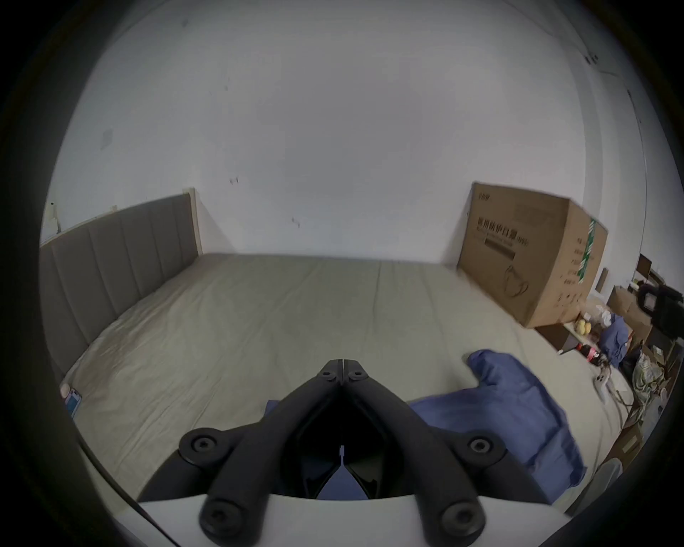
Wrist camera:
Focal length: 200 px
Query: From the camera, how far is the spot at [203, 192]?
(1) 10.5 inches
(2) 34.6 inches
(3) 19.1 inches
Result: (2)
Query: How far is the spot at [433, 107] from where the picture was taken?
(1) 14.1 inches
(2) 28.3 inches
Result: (2)
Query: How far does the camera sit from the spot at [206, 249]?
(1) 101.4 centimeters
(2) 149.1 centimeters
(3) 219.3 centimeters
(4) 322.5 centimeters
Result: (1)
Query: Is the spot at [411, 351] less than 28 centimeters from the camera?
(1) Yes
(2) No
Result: (2)
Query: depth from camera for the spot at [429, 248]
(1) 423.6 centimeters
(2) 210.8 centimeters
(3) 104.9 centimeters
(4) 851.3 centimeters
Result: (3)
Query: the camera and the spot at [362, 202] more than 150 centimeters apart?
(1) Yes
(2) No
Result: (2)
